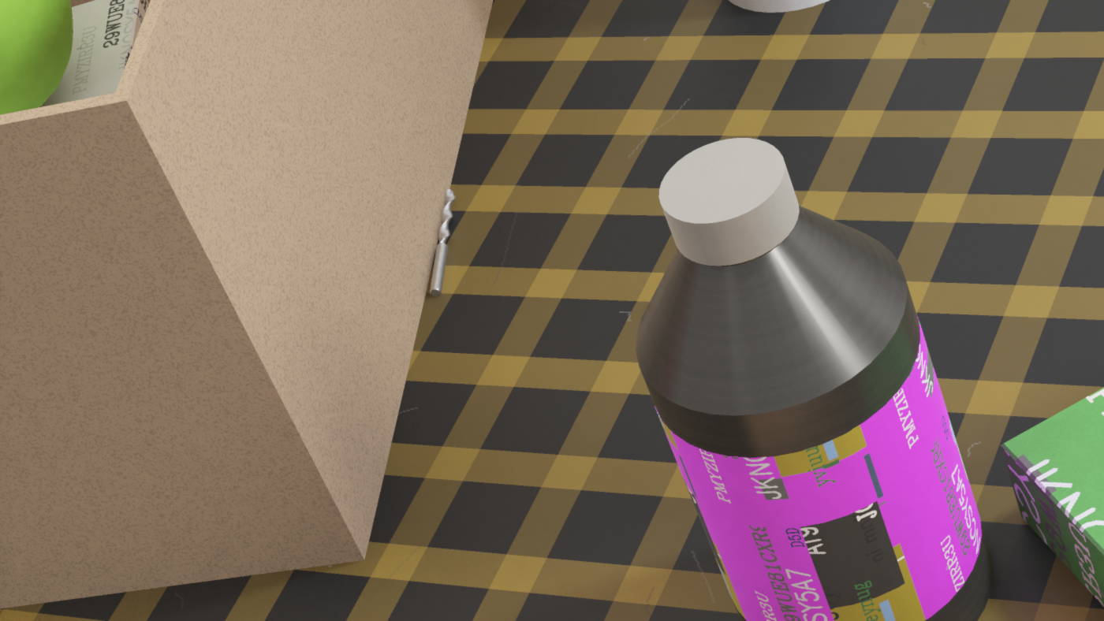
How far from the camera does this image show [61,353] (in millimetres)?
750

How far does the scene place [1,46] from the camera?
2.729 ft

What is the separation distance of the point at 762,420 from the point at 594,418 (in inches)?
6.71

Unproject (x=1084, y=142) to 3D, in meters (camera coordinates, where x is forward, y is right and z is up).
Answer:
(0.830, 0.160, 0.050)

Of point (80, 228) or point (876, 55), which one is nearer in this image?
point (80, 228)

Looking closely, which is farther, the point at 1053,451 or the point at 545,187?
the point at 545,187

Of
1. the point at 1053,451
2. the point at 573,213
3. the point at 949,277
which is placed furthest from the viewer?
the point at 573,213

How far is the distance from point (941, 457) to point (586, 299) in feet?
0.649

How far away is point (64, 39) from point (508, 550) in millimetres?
219

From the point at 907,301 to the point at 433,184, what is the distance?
0.278m

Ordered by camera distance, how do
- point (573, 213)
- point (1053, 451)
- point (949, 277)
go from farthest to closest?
1. point (573, 213)
2. point (949, 277)
3. point (1053, 451)

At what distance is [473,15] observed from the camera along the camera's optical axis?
966mm

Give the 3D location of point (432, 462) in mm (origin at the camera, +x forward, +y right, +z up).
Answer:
(814, -35, -45)

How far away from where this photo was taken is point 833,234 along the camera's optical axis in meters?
0.650

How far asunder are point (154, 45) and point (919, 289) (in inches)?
9.35

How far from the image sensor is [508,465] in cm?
80.3

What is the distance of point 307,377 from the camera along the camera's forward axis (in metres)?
0.771

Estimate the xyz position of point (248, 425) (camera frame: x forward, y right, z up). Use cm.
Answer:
(76.0, -8.3, -3.2)

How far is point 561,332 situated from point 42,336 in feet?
0.552

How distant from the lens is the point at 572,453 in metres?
0.798

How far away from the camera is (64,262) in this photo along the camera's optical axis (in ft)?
2.385

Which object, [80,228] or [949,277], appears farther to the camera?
[949,277]

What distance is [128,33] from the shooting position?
891 mm
